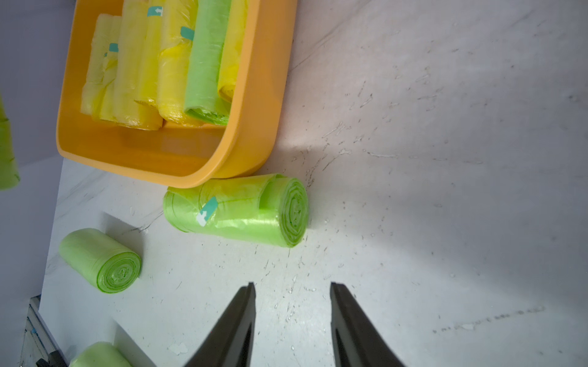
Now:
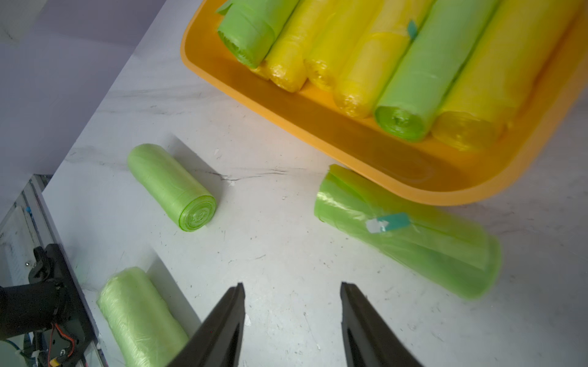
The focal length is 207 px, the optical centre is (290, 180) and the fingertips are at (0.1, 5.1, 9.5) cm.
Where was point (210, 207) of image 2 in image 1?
[130, 261]
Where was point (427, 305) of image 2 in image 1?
[294, 263]
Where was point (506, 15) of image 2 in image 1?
out of view
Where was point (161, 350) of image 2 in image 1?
out of view
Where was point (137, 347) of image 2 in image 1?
out of view
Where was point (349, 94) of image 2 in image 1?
[167, 113]
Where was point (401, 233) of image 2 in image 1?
[217, 216]
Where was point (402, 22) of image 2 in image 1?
[175, 33]
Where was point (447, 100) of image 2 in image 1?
[218, 79]
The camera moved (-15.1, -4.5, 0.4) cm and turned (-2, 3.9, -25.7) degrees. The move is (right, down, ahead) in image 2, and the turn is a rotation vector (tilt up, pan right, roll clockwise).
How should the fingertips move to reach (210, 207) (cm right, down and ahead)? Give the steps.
Same point in image 1: (130, 261)
Lens distortion: small
With the camera's turn undone = (130, 261) rotated by (2, -3.9, 25.7) degrees = (88, 173)
Parallax in x = 88 - 210 = -122 px
Pixels from centre = 88 - 290 = -202 px
Depth = (focal length × move right - pixels from centre × move ahead) / parallax = (207 × (-15.1) - (-202) × 0.4) / (-122) = (-3125.7 - (-80.8)) / (-122) = -3044.9 / (-122) = 25.0 cm
Right of the camera ≈ -9.6 cm
Down from the camera ≈ 3.1 cm
From the fingertips = (right, down, depth) - fingertips = (-9.6, 3.1, 25.0) - (0.1, 5.1, 9.5) = (-9.7, -2.0, 15.5) cm
Is that point where the fingertips would close? no
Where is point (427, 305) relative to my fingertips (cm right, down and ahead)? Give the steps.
Same point in image 1: (294, 263)
Lens distortion: small
With the camera's turn undone = (294, 263) rotated by (2, -3.9, 25.7) degrees = (246, 246)
Parallax in x = 246 - 427 = -181 px
Pixels from centre = 246 - 290 = -44 px
Depth = (focal length × move right - pixels from centre × move ahead) / parallax = (207 × (-15.1) - (-44) × 0.4) / (-181) = (-3125.7 - (-17.6)) / (-181) = -3108.1 / (-181) = 17.2 cm
Right of the camera ≈ 11.5 cm
Down from the camera ≈ 9.8 cm
From the fingertips = (right, down, depth) - fingertips = (11.5, 9.8, 17.2) - (0.1, 5.1, 9.5) = (11.4, 4.7, 7.7) cm
Is that point where the fingertips would close? no
